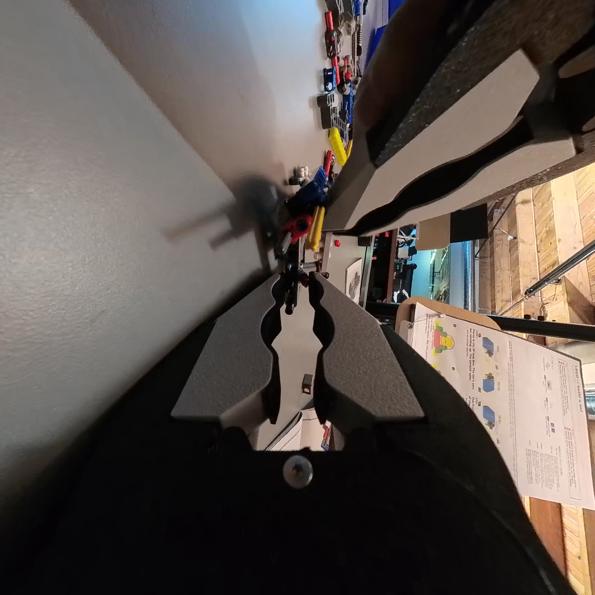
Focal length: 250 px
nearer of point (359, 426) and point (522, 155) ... point (359, 426)
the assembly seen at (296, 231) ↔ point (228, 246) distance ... 3.0 cm
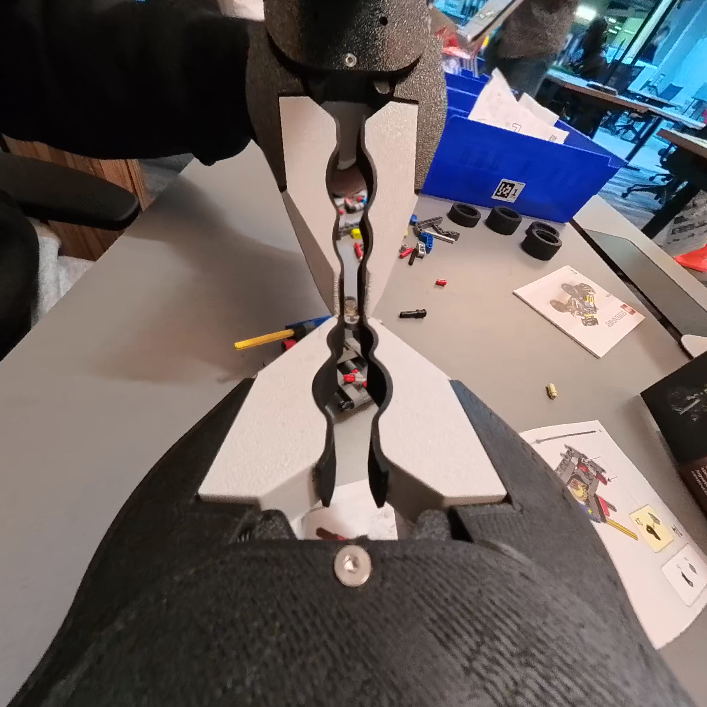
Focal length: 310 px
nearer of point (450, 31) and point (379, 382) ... point (379, 382)
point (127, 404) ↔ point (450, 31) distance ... 158.8 cm
